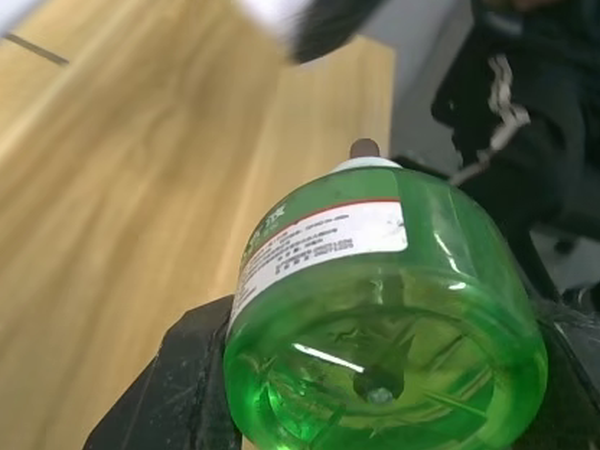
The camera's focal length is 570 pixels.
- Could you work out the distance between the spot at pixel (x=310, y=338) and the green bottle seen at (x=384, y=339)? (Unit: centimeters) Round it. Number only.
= 1
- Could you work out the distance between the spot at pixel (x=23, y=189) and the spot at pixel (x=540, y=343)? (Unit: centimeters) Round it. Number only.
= 34
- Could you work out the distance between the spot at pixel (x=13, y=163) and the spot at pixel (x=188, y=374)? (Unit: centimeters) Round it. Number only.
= 33
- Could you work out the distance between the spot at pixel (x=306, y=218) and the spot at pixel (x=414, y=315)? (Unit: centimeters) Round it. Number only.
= 2
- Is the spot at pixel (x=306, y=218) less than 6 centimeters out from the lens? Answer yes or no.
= No
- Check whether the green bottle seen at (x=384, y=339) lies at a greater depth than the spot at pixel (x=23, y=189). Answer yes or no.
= No
